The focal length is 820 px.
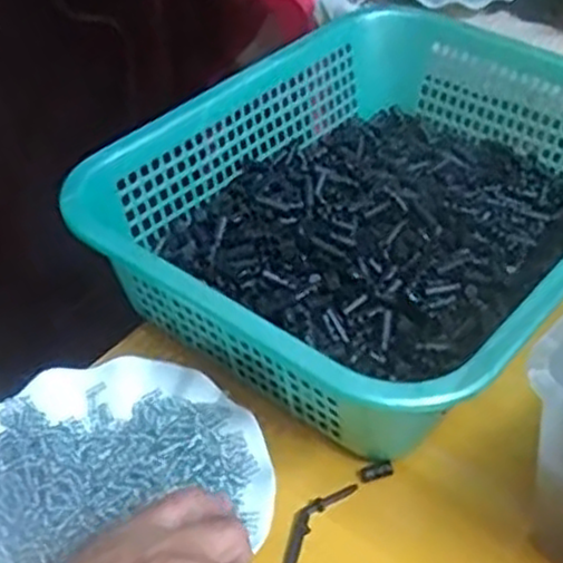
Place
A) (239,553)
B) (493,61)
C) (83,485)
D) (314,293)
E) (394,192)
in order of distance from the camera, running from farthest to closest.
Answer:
(493,61) → (394,192) → (314,293) → (83,485) → (239,553)

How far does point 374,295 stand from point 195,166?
0.572 feet

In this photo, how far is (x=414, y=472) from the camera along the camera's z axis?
1.582 ft

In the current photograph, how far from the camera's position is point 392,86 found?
0.732m

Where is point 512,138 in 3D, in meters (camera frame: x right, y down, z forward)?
(0.193, -0.119, 0.698)

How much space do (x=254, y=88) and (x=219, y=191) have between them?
82mm

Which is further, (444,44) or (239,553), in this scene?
(444,44)

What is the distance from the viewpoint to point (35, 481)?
1.463ft

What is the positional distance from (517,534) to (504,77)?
1.269ft

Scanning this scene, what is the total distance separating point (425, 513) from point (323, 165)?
28.7 cm

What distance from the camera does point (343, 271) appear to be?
538mm

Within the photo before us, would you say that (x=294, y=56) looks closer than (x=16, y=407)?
No

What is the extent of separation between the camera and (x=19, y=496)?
17.32 inches

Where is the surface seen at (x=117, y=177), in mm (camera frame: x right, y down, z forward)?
(-110, -69, 555)

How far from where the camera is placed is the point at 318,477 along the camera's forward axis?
47.5cm

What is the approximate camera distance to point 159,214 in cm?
59.4

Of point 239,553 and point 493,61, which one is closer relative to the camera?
point 239,553

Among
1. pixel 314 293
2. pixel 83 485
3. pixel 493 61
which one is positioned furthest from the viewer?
pixel 493 61

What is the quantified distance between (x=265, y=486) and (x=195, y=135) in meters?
0.268

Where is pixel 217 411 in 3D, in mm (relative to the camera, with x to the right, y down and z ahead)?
(-38, 79, 488)

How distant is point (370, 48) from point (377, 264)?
0.247 meters

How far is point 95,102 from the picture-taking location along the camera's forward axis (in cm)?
91.9

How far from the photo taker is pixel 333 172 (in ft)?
2.064
